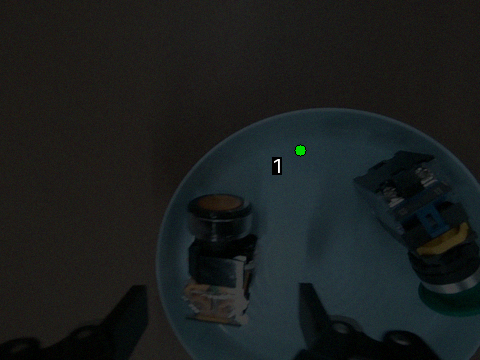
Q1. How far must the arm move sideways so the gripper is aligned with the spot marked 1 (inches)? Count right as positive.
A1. 1.7

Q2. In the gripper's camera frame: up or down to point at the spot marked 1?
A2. up

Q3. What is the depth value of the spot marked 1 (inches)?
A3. 6.3

